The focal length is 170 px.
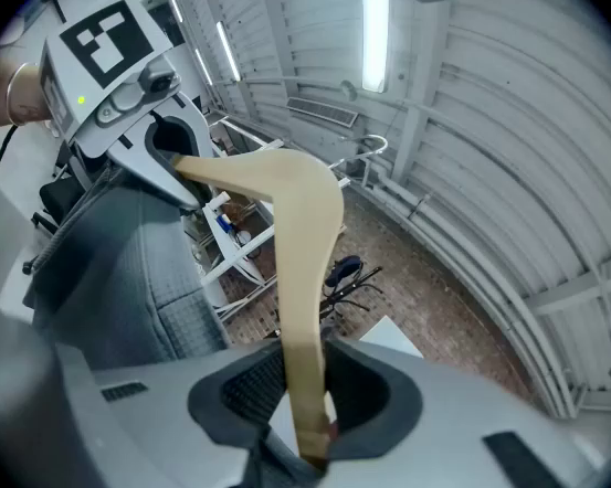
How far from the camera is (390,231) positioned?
165.9 centimetres

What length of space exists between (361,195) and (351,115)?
910 millimetres

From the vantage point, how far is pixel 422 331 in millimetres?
1155

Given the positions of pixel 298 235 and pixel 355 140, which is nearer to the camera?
pixel 298 235

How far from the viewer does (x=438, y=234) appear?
1.264 metres

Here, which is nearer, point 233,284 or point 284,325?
point 284,325

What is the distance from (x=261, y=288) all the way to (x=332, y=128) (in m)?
1.946

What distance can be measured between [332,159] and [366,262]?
1.400m

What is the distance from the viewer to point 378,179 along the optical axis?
5.695 feet

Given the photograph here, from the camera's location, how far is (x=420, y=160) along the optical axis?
135.9cm

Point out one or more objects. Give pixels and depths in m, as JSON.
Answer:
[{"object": "hook", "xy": [369, 147], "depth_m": 1.691}]

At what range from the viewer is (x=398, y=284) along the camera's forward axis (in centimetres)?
139.2

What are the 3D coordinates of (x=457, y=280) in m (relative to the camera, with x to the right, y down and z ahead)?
(1.506, 0.352, 1.280)

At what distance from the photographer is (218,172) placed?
11.8cm

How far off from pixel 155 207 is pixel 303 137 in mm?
2617

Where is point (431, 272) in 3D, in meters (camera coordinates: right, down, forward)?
(1.225, 0.265, 1.380)

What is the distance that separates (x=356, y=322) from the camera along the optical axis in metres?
1.305

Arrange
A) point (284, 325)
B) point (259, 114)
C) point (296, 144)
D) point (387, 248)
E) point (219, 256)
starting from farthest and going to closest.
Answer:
point (259, 114)
point (296, 144)
point (219, 256)
point (387, 248)
point (284, 325)
